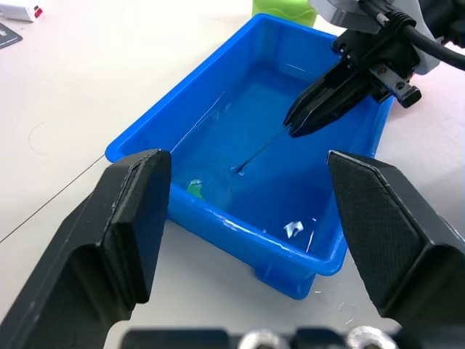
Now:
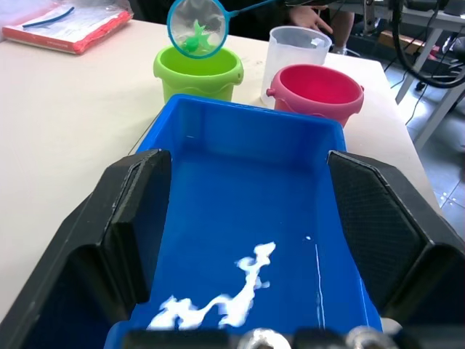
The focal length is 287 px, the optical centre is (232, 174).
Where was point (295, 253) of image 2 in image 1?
hidden
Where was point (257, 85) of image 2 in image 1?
hidden
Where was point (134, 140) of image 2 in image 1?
hidden
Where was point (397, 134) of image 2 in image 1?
out of view
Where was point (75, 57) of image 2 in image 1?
out of view
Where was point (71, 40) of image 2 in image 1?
out of view
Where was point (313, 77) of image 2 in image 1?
hidden
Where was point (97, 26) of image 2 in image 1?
out of view
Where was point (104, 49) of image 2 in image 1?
out of view
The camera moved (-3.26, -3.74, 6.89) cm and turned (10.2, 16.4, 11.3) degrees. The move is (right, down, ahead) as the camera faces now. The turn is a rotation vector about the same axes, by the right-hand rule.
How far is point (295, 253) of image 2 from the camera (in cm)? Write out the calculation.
Match in image 1: hidden, so can't triangulate
Depth by eye: about 25.6 cm
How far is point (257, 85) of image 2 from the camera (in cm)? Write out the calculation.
Match in image 1: hidden, so can't triangulate
Depth by eye: about 50.2 cm
